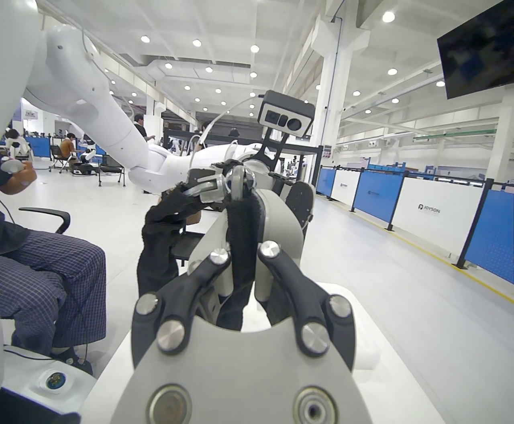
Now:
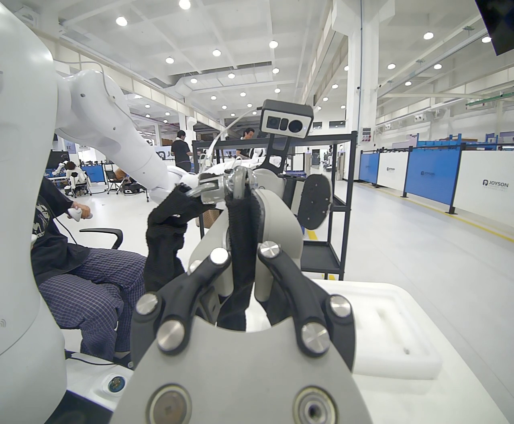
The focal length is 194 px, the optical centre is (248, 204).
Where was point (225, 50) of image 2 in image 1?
[206, 43]
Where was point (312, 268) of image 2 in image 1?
hidden
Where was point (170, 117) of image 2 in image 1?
[137, 99]
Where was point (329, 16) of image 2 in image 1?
[310, 34]
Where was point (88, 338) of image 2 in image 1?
[22, 330]
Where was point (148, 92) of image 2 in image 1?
[116, 68]
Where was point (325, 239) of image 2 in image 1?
hidden
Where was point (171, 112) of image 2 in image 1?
[139, 94]
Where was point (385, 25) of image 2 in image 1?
[358, 54]
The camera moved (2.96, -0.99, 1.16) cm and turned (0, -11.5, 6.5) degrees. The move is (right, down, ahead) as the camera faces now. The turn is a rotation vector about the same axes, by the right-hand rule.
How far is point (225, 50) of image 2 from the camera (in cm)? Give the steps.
Match in image 1: (206, 43)
Lens distortion: too large to triangulate
Estimated depth ≈ 492.4 cm
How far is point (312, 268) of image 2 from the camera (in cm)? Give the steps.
Match in image 1: hidden, so can't triangulate
Estimated depth ≈ 98.7 cm
